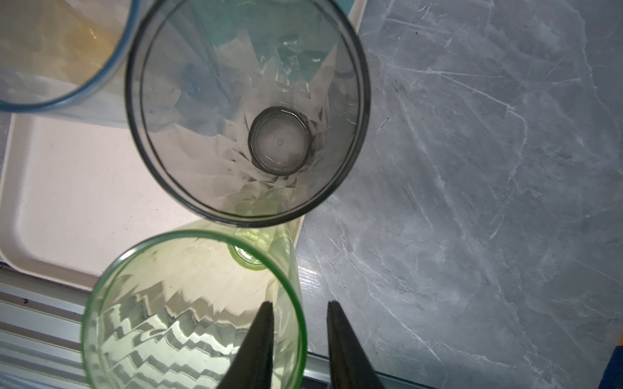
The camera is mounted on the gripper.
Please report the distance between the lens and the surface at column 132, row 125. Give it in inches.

2.9 inches or so.

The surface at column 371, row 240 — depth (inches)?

Somewhere near 9.0 inches.

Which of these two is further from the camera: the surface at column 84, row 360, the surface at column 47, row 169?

The surface at column 47, row 169 is the more distant one.

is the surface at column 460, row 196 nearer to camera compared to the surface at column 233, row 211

No

